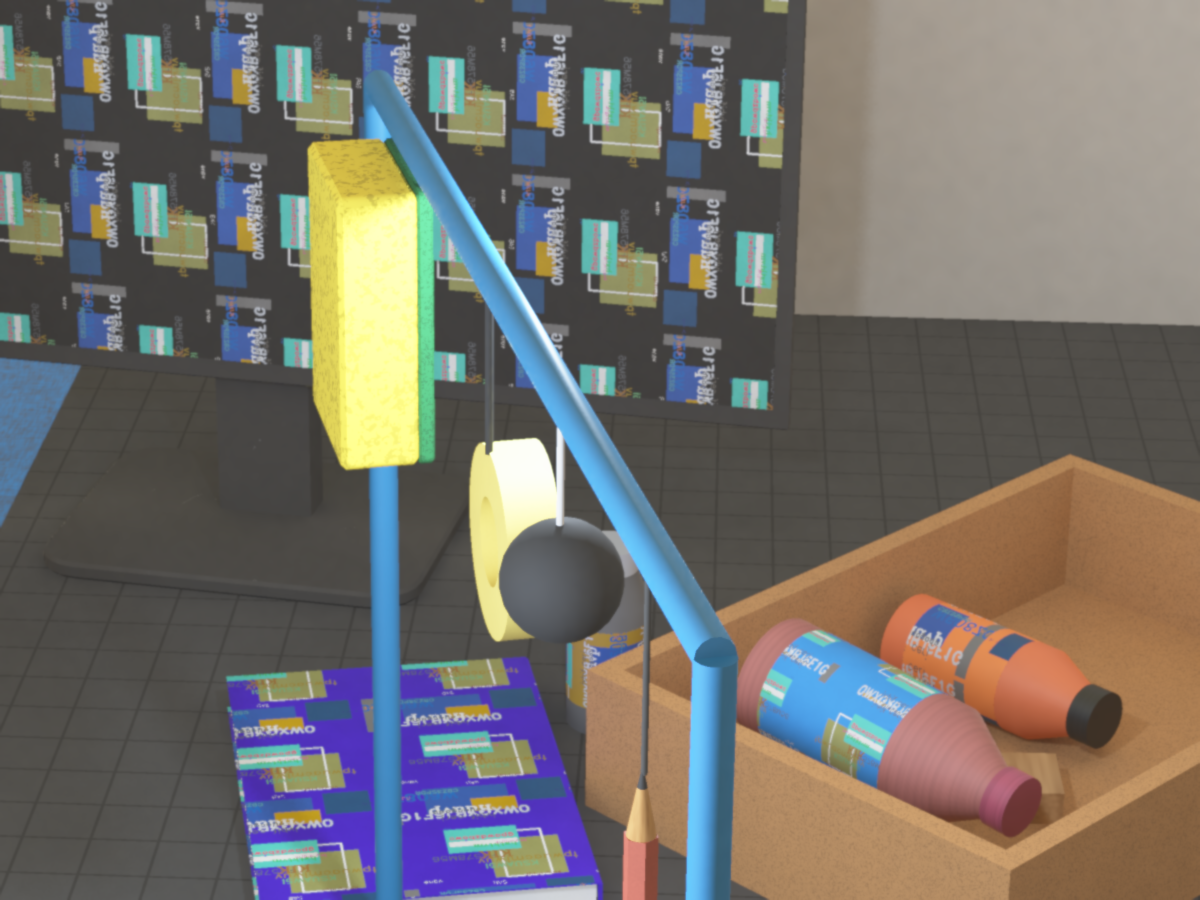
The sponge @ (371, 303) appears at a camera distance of 1.2 metres.
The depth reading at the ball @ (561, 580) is 1.0 metres.
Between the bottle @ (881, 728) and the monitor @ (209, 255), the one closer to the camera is the bottle.
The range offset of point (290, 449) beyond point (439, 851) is 0.3 metres.
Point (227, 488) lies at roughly 1.9 metres from the camera.
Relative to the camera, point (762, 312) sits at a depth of 1.8 metres.
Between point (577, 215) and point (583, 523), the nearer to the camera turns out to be point (583, 523).
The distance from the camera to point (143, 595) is 1.8 metres.
